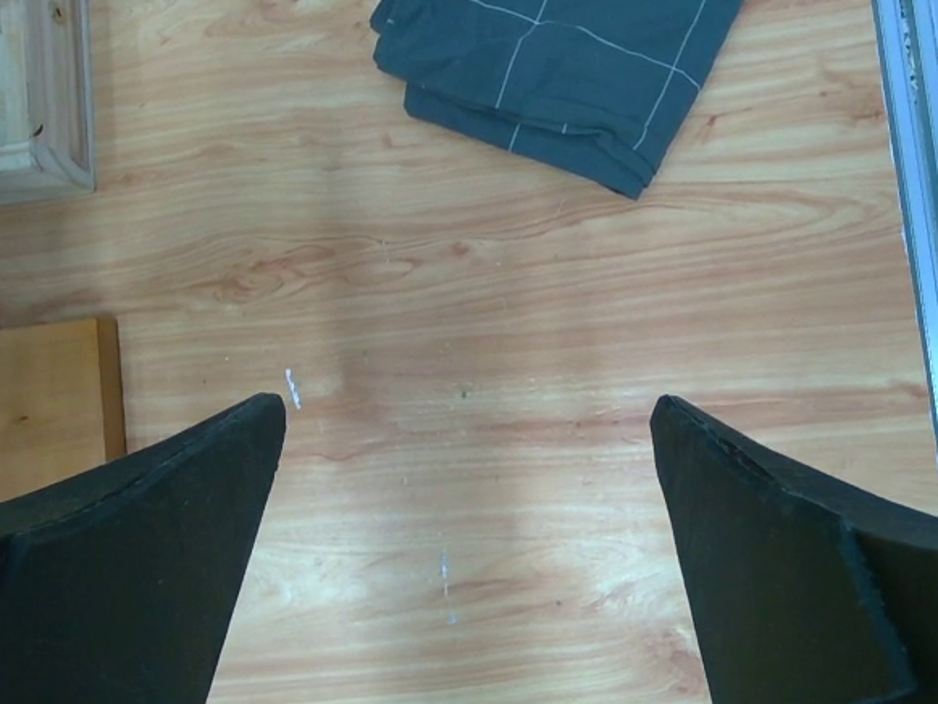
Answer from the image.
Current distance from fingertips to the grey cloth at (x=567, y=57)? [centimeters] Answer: Roughly 27.6 centimeters.
